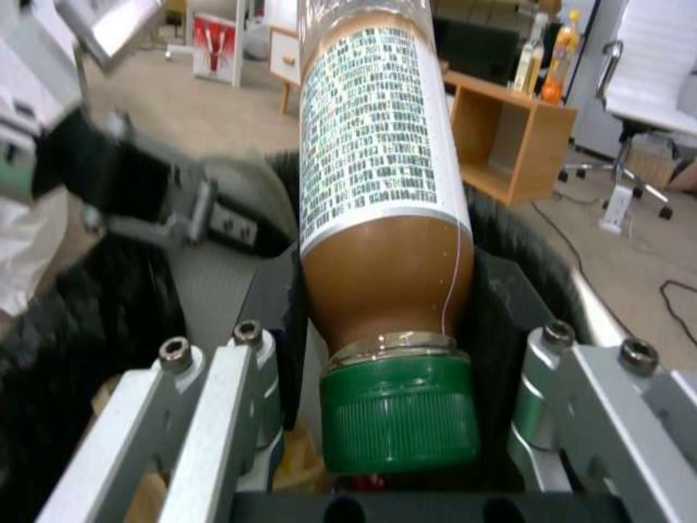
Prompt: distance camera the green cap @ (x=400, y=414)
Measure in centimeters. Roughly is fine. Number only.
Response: 9

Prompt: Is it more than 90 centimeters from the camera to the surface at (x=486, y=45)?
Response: Yep.

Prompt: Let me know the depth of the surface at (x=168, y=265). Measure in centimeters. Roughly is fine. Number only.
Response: 19

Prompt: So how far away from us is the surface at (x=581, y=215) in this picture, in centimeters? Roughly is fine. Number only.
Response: 177

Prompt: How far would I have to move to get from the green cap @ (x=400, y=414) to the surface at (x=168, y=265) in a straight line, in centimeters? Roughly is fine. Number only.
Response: 16

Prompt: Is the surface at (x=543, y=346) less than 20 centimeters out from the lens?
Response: Yep.

